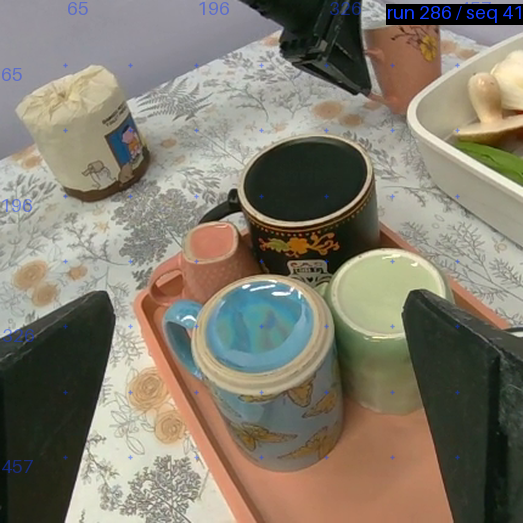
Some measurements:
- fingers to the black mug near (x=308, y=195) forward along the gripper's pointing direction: 19 cm.
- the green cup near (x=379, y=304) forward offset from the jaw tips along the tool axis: 10 cm.
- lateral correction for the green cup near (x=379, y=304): Right.
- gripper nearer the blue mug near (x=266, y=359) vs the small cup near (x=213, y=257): The blue mug.
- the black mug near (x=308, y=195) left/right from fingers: 4 cm right.
